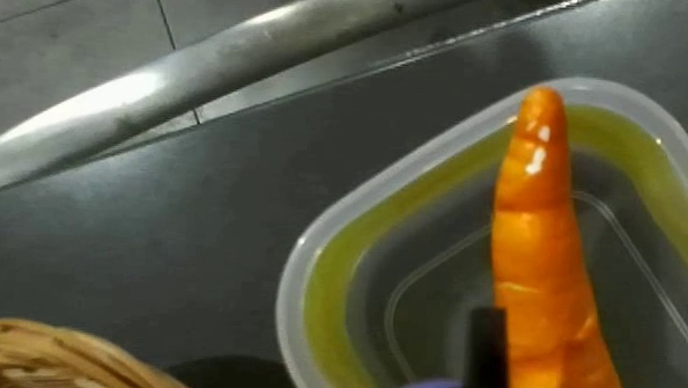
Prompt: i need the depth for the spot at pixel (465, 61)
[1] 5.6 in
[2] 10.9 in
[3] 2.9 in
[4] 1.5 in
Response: [2] 10.9 in

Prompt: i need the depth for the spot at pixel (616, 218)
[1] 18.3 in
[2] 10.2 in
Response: [2] 10.2 in

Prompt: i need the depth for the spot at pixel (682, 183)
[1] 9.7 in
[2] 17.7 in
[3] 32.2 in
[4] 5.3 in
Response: [1] 9.7 in

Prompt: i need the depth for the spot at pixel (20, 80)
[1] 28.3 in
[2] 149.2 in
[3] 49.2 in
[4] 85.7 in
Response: [3] 49.2 in

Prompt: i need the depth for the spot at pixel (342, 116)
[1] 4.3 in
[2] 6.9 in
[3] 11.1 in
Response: [3] 11.1 in

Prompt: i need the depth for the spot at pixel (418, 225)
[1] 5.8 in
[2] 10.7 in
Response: [2] 10.7 in

